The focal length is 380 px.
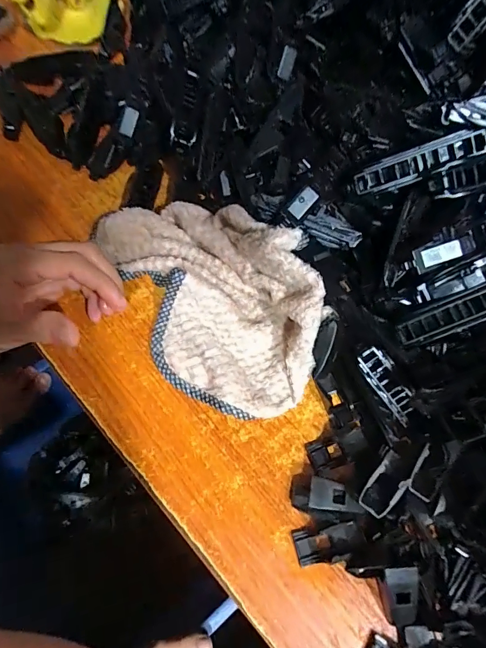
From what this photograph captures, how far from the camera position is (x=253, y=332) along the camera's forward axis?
0.883ft

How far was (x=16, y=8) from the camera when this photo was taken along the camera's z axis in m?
0.36

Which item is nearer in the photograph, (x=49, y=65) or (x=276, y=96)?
(x=276, y=96)

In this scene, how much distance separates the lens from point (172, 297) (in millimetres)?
265

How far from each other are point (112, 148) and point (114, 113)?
3.4cm

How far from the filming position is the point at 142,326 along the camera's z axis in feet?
0.91

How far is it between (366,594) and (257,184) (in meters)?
0.29

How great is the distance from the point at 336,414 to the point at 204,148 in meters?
0.22

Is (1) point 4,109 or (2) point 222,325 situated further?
(1) point 4,109

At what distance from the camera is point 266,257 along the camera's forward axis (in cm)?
24.2

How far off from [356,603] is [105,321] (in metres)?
0.24

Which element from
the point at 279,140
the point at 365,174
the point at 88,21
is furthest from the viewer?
the point at 88,21

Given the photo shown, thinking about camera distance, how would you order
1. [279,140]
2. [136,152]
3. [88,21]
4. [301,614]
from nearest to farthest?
[301,614] < [279,140] < [136,152] < [88,21]

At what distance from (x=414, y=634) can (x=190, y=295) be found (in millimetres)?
239

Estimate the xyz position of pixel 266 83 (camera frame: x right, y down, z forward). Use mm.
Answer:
(17, -185, 298)

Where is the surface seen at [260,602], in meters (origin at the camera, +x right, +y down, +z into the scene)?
(0.009, 0.163, 0.224)

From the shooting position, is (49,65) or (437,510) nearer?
(437,510)

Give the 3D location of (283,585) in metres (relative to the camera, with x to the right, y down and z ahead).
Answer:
(0.023, 0.155, 0.228)

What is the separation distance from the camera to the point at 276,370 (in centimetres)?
26.9

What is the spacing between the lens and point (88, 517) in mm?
672

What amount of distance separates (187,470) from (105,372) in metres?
0.09

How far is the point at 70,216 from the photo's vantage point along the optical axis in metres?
0.31

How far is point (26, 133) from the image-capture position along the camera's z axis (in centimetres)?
32.3
